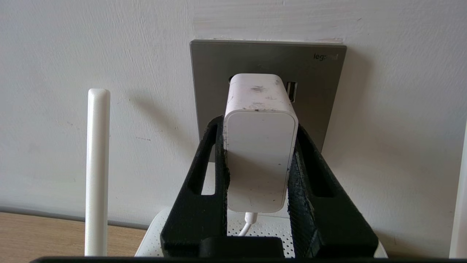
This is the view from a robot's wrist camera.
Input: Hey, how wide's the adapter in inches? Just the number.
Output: 1.2
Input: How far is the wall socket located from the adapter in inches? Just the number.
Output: 2.1
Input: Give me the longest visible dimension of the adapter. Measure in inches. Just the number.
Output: 2.8
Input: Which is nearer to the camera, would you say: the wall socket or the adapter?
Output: adapter
